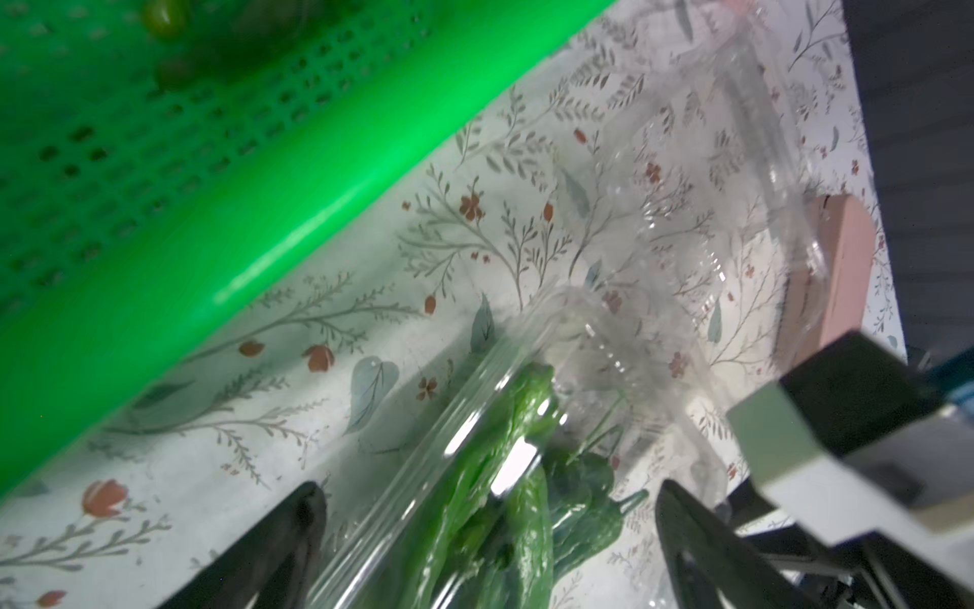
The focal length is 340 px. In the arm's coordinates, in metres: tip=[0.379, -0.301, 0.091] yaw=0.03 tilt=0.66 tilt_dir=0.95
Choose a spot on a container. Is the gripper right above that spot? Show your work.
Container: at (593, 436)
Going straight down, the gripper lands at: (420, 424)
Error right in the picture ~ 0.106 m
Error up in the picture ~ -0.020 m
Picture right, in the arm's axes = (cos(yaw), sin(yaw)) = (cos(0.03), sin(0.03)) = (1.000, 0.030)
Picture up, in the arm's axes = (-sin(yaw), cos(yaw)) = (-0.030, 1.000)
Move = error right * picture right + error up * picture up = 0.106 * (1.000, 0.030) + (-0.020) * (-0.030, 1.000) = (0.107, -0.017) m
Goal = tip + move = (0.379, -0.301) + (0.107, -0.017) = (0.486, -0.318) m
Length of the move = sqrt(0.107**2 + (-0.017)**2) = 0.108 m
Lined up (within 0.02 m)? 0.108 >= 0.02, so no
